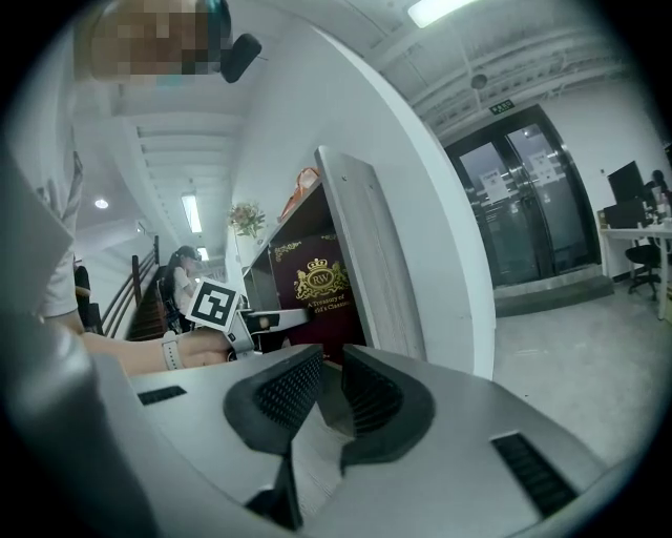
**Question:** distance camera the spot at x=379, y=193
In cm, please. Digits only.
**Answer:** 25.9

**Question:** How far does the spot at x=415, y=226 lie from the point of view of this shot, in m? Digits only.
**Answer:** 0.241

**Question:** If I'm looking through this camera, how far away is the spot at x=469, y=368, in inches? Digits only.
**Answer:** 7.5

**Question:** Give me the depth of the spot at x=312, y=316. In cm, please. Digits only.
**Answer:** 27.7

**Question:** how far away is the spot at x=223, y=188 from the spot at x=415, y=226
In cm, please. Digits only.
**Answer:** 291.5

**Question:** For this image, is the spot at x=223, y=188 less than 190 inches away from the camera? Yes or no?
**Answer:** Yes

